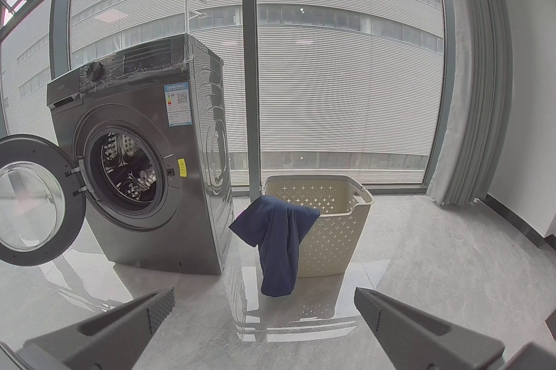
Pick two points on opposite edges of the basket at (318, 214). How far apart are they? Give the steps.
Actual size ≈ 41.3 cm
Opposite edges: (318, 175), (320, 276)
Size in pixels = √((320 − 318)² + (276 − 175)²) = 101 px
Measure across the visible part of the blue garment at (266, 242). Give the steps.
Actual size ≈ 21.9 cm
Opposite edges: (233, 231), (298, 254)
Size in pixels = √((298 − 233)² + (254 − 231)²) = 69 px
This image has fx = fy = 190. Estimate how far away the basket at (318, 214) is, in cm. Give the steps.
Distance from the camera = focal length × actual size ÷ size in pixels = 190 × 41.3 ÷ 101 = 77.7 cm
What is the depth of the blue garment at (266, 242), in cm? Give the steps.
Distance from the camera = focal length × actual size ÷ size in pixels = 190 × 21.9 ÷ 69 = 60.3 cm
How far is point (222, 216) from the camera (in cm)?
76.9
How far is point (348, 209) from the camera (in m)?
0.78
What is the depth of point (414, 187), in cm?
134.6
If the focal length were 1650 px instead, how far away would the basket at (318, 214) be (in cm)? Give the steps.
Distance from the camera = focal length × actual size ÷ size in pixels = 1650 × 41.3 ÷ 101 = 674.7 cm
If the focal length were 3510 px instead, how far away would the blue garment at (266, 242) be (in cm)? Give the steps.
Distance from the camera = focal length × actual size ÷ size in pixels = 3510 × 21.9 ÷ 69 = 1114.0 cm
